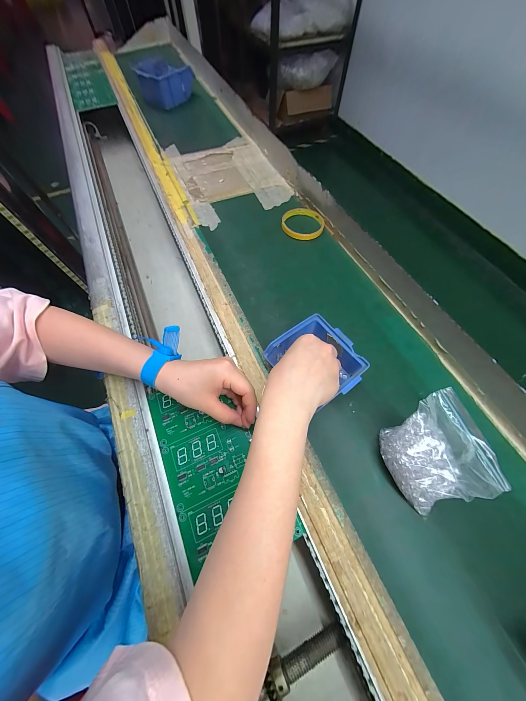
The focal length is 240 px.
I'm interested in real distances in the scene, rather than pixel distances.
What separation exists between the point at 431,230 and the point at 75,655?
2295 millimetres

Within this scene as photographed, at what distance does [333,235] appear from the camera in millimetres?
457

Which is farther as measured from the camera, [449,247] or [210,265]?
[449,247]

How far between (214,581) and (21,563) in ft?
0.43

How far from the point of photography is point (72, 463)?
246 millimetres

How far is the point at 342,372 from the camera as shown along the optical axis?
1.087 ft

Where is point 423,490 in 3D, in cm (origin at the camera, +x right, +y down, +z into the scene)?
(16.1, 14.1, 23.6)

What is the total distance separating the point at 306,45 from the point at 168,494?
2438mm

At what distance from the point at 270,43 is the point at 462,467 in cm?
261.9

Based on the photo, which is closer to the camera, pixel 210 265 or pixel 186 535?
pixel 186 535

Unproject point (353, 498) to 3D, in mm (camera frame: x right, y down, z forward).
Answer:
(104, 171, 272)

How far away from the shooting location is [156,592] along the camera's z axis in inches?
9.18

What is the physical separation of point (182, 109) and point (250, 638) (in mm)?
1120

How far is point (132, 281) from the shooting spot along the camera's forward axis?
19.93 inches

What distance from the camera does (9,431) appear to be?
0.19m

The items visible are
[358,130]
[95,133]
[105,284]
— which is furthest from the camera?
[358,130]

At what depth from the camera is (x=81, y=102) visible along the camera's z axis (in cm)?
76.2

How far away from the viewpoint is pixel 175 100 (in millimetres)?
756

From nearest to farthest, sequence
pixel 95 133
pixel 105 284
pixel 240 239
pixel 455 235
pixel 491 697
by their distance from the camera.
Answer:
pixel 491 697
pixel 105 284
pixel 240 239
pixel 95 133
pixel 455 235

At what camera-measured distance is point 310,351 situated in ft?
0.84

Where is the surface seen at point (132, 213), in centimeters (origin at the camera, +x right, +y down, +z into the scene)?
(-38.2, -40.1, 69.2)

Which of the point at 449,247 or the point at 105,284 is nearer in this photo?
the point at 105,284
